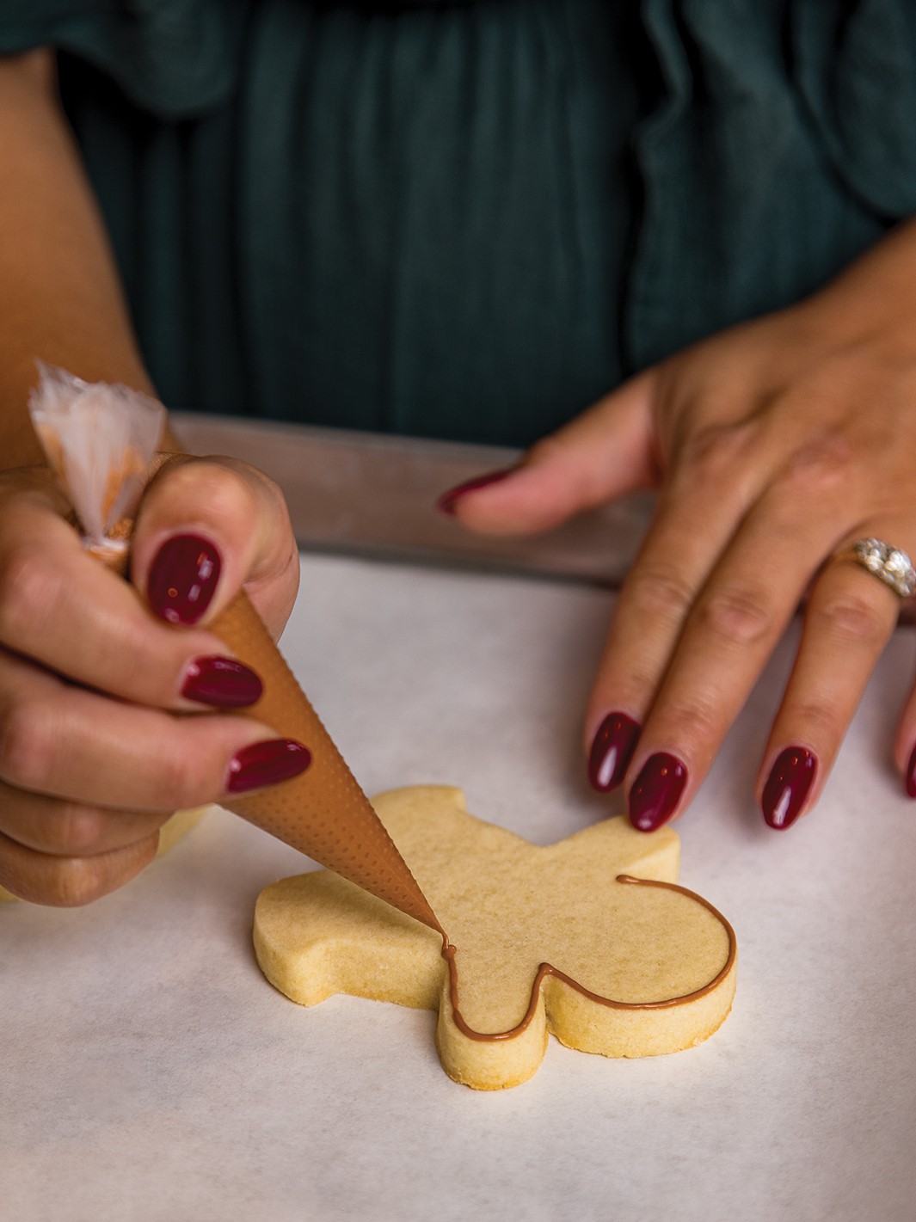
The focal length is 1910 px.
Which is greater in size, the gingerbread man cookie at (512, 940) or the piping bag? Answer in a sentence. Out of the gingerbread man cookie at (512, 940) and the piping bag, the one that is bigger in person is the piping bag.
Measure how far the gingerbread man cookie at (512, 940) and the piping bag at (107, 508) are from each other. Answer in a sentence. The estimated distance from the piping bag at (107, 508) to the gingerbread man cookie at (512, 940) is 12.3 centimetres.
